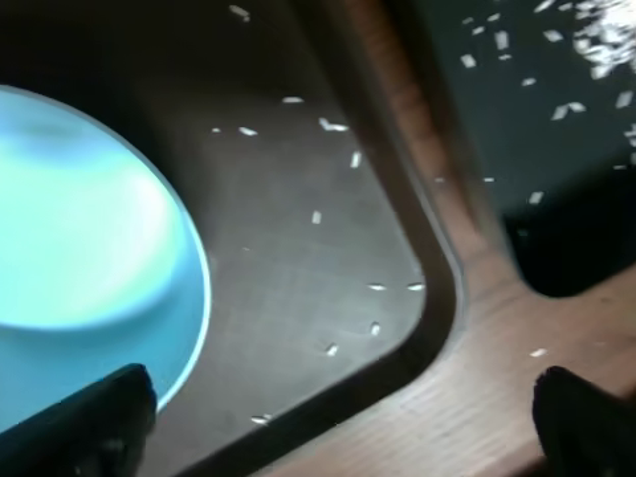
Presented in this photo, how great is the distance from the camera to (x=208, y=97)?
0.165 meters

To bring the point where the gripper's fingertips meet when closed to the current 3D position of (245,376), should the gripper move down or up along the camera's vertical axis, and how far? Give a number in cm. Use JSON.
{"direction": "down", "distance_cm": 3.0}

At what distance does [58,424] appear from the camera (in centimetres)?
6.8

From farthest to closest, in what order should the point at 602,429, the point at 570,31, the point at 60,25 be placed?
the point at 570,31
the point at 60,25
the point at 602,429

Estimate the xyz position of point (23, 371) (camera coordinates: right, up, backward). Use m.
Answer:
(-0.114, -0.052, -0.171)

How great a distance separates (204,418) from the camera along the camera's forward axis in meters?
0.203

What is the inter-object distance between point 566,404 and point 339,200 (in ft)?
0.392

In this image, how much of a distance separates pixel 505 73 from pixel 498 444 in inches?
7.73

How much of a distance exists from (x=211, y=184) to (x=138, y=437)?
4.12 inches

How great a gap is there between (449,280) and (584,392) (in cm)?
11.8

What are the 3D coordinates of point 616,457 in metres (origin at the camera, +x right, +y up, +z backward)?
(0.048, -0.035, -0.066)

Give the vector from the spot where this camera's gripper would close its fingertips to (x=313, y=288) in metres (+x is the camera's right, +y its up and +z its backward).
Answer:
(-0.006, 0.012, -0.097)

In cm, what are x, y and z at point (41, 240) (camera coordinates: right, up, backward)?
(-10.7, -0.1, -17.2)

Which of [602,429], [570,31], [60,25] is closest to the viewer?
[602,429]

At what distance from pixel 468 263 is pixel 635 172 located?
0.303 ft

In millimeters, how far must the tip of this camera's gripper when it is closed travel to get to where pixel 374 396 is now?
120

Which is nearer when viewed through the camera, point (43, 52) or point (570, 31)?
point (43, 52)

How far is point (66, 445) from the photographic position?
0.226 ft

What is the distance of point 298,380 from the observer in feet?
0.672

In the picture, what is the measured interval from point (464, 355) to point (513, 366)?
0.100ft

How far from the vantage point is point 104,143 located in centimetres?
16.5

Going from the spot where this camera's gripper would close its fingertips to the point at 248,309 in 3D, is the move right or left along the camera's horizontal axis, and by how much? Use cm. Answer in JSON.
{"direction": "left", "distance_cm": 3.4}

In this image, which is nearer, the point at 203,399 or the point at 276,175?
the point at 276,175

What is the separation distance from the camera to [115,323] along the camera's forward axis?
18.3 cm

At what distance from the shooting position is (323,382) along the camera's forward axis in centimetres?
20.7

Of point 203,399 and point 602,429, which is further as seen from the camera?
point 203,399

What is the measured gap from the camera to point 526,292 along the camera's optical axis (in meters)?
0.210
